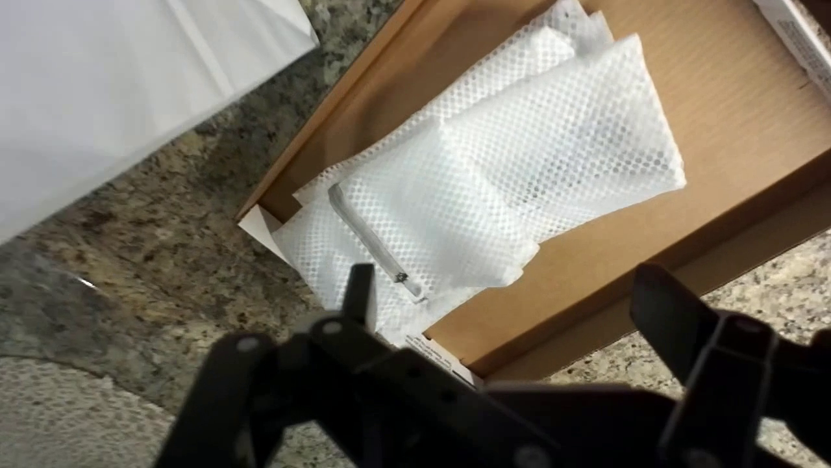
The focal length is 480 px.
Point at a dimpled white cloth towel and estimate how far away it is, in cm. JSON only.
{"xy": [537, 148], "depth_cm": 36.9}
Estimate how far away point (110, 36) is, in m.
0.19
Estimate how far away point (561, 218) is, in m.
0.41
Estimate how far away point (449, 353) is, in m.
0.54
